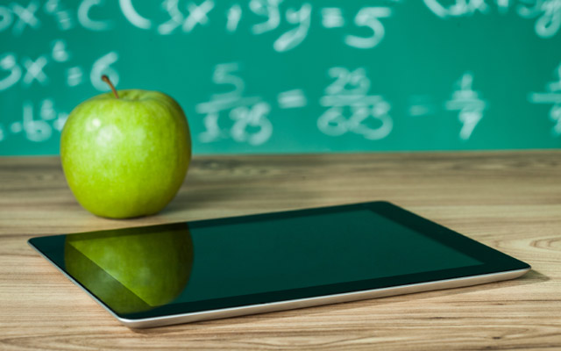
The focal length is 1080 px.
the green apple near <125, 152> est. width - 3.2 inches
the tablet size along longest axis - 10.2 inches
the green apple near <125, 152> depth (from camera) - 26.2 inches
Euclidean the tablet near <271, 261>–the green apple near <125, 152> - 5.4 inches
